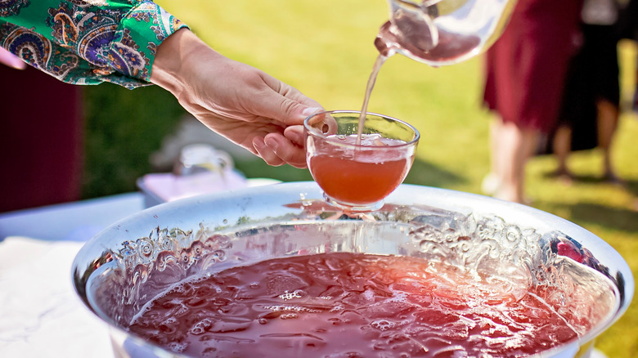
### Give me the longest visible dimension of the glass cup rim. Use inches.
3.4 in

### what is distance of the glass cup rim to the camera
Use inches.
26.8 in

